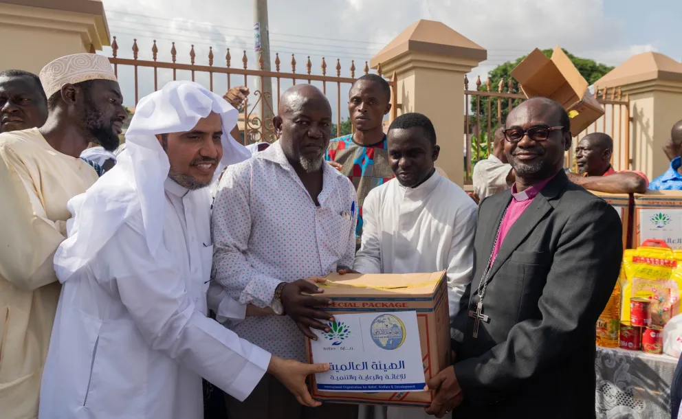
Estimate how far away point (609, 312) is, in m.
2.945
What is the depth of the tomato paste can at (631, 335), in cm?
284.0
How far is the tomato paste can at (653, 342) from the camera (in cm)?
274.0
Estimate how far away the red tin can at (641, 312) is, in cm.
272.3
